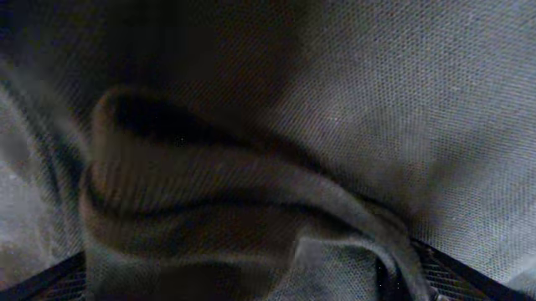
In the gripper's frame of reference, is the garment near column 373, row 92 up or down from the jaws' axis, and how much? Answer in a sentence.
Seen from the wrist camera, the garment near column 373, row 92 sits off the gripper axis vertically, at 5.6cm up.

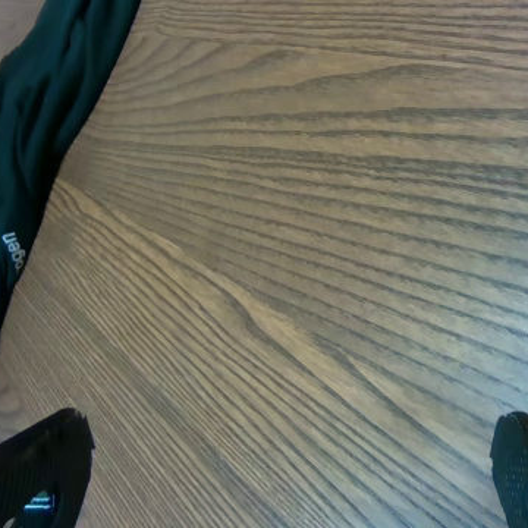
In the gripper's frame of reference, is the black garment near column 52, row 75 up or down from the jaws' axis, and how much? Answer in a sentence.
Seen from the wrist camera, the black garment near column 52, row 75 sits off the gripper axis vertically, at 5.0cm up.

